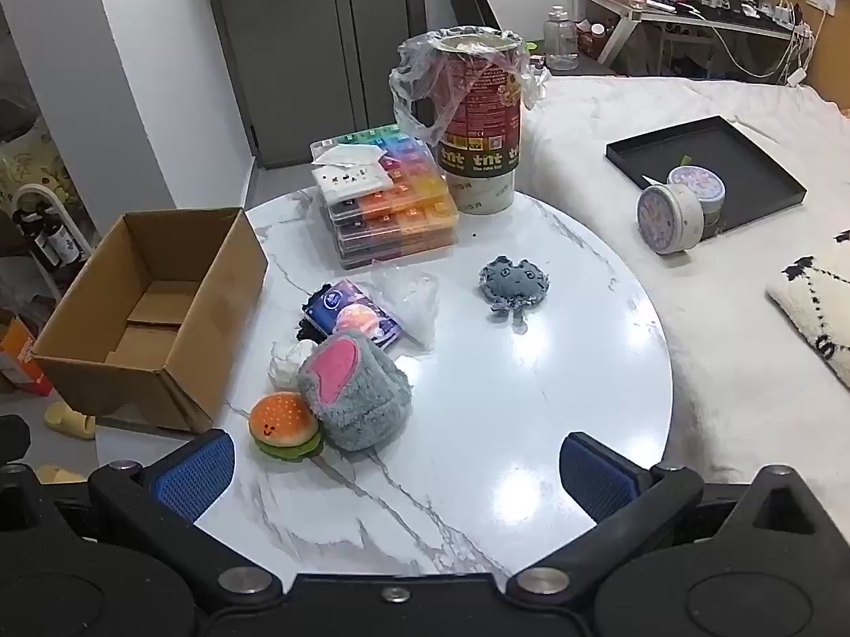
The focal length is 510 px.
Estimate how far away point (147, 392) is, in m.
0.359
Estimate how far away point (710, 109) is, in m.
1.275
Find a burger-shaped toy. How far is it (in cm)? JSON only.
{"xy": [284, 429], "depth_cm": 37.7}
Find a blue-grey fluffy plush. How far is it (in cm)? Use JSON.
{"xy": [371, 404], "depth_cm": 35.3}
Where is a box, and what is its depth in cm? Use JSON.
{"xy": [141, 343], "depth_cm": 49.0}
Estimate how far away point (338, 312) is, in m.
0.454
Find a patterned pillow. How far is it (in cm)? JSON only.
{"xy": [832, 309], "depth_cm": 66.7}
